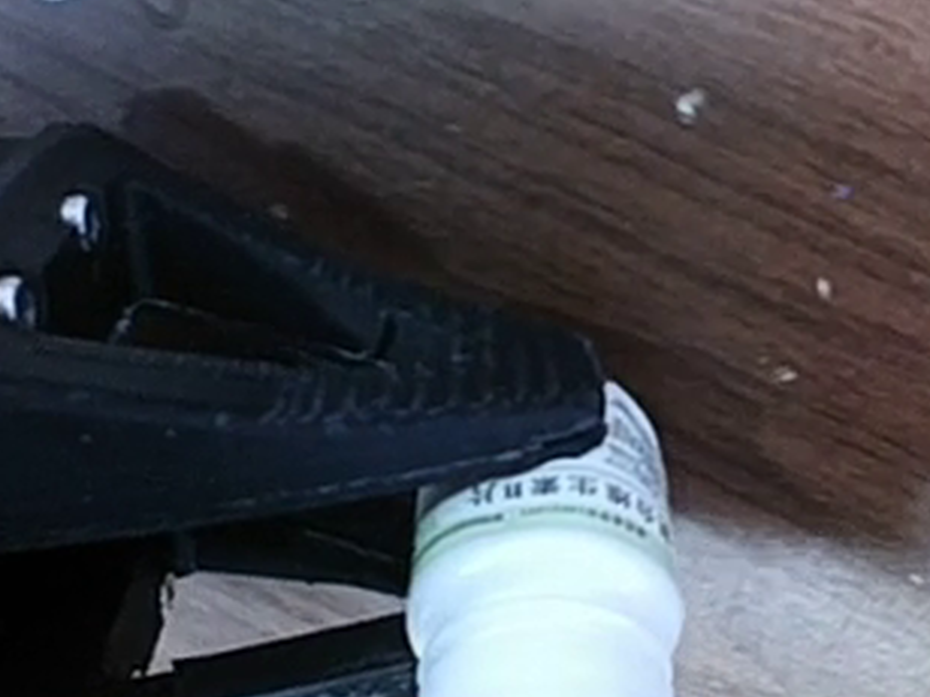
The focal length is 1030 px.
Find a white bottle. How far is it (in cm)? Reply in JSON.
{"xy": [548, 607], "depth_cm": 9.1}
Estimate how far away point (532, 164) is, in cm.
13.3
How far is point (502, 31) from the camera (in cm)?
13.1
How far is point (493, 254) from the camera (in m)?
0.137
